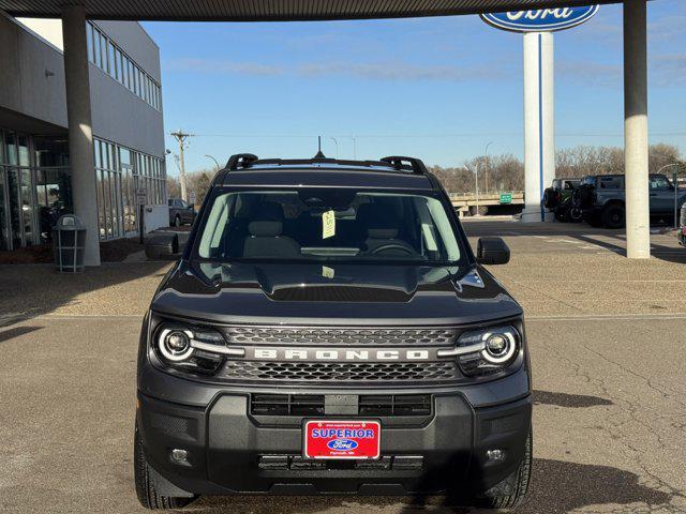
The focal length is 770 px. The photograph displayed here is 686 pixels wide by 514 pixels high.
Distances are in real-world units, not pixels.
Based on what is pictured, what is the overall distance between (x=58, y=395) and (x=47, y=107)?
52.8 feet

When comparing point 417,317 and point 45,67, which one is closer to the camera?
point 417,317

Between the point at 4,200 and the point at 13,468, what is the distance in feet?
60.0

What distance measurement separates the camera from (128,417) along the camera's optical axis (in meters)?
5.55

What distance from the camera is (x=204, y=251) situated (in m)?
4.36

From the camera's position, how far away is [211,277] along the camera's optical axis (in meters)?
3.83

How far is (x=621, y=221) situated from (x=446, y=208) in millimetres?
26621

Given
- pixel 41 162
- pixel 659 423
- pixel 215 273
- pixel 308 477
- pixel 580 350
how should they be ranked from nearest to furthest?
pixel 308 477
pixel 215 273
pixel 659 423
pixel 580 350
pixel 41 162

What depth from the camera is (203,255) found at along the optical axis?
4332mm

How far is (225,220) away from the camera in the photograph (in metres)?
4.59

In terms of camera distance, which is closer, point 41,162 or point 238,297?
point 238,297

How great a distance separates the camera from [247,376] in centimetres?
319

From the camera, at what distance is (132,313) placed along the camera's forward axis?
34.8ft

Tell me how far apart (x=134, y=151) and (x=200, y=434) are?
98.2 ft

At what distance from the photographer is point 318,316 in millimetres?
3217

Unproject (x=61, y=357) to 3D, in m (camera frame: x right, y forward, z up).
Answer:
(-2.80, 7.68, -1.00)

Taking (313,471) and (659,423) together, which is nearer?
(313,471)

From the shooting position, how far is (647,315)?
10.2m

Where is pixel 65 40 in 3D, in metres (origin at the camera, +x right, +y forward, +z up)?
(-6.08, 16.92, 4.76)

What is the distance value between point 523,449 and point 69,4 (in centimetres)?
1668

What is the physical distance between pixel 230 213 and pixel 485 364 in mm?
1960

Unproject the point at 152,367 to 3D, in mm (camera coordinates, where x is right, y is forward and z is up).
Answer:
(-814, 3299, -475)

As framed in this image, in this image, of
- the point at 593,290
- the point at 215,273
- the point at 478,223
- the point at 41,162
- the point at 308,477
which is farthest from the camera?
the point at 478,223
